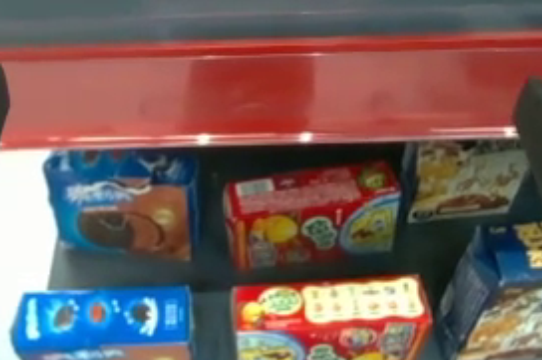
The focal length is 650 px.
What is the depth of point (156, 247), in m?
0.623
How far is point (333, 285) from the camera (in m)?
0.518
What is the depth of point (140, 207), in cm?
59.5
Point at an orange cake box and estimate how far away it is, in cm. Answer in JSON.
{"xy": [339, 323], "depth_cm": 49.9}
